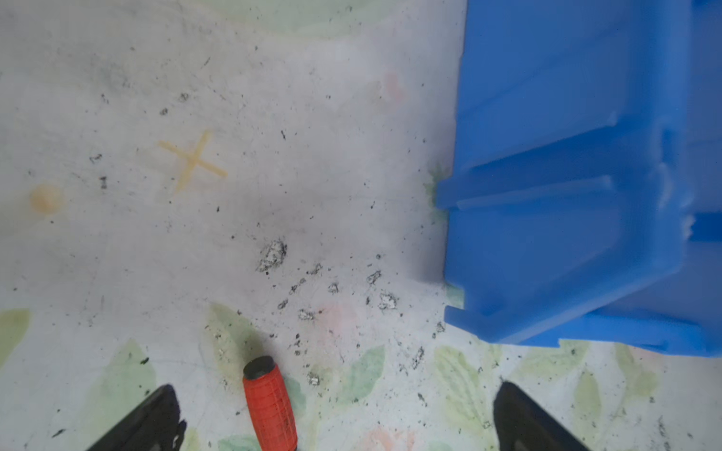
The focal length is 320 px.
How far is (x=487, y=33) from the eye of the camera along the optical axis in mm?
184

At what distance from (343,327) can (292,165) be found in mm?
87

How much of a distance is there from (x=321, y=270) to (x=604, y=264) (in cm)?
11.9

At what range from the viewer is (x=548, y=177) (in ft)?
0.389

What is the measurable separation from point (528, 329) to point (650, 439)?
22.3cm

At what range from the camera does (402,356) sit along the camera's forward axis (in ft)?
0.616

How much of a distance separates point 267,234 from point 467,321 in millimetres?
105

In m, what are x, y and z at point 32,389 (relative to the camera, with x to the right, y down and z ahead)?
(-0.141, 0.066, 0.129)

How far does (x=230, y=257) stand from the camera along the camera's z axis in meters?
0.158

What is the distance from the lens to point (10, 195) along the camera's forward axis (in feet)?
0.422

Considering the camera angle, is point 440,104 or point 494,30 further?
point 440,104

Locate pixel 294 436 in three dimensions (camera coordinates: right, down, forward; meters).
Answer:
(-0.032, 0.094, 0.153)

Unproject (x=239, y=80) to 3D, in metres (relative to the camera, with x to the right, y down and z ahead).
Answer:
(-0.063, -0.070, 0.162)

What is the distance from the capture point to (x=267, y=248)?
164 millimetres

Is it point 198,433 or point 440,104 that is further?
point 440,104

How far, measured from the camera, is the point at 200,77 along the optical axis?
0.512 feet

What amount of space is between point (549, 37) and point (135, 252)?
20.3 centimetres

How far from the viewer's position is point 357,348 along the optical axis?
179 mm

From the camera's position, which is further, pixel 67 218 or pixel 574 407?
pixel 574 407

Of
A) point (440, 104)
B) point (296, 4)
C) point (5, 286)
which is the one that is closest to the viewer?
point (5, 286)

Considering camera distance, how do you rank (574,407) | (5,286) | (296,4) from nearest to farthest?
(5,286) → (296,4) → (574,407)

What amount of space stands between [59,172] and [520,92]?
21.1 centimetres

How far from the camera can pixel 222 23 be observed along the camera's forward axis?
0.526ft
